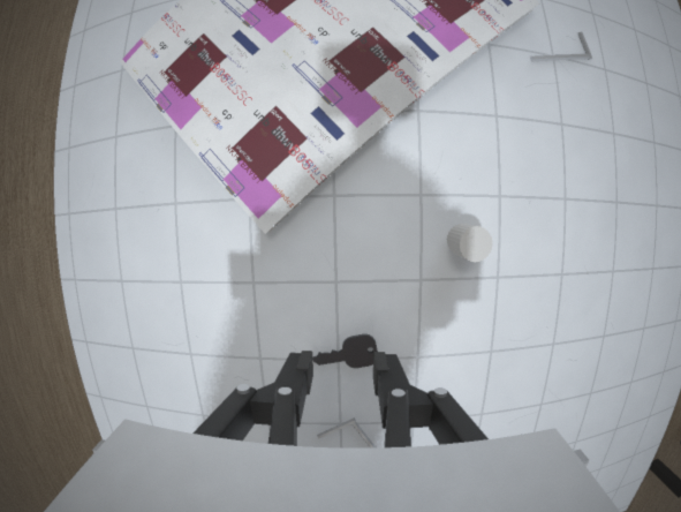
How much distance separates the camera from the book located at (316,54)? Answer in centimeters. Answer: 17.7 centimeters.
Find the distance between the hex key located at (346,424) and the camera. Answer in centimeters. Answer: 21.9 centimeters, roughly.
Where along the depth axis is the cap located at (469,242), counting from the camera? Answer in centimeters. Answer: The cap located at (469,242) sits about 17.7 centimeters away.
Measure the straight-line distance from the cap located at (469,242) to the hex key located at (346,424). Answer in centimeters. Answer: About 14.7 centimeters, straight-line.
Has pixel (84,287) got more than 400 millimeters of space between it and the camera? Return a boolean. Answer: False
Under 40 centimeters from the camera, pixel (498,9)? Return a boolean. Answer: True
